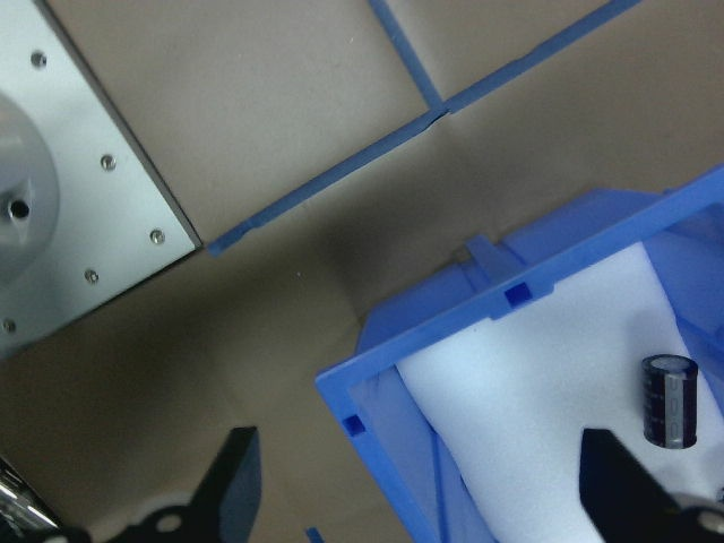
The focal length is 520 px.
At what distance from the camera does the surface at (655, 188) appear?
33.9 centimeters
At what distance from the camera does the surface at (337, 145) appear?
34.9 centimeters
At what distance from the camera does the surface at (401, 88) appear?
33.9 centimeters
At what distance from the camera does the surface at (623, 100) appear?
33.0 centimeters
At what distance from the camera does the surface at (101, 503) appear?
42.0 centimeters
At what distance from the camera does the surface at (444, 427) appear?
35.9 centimeters
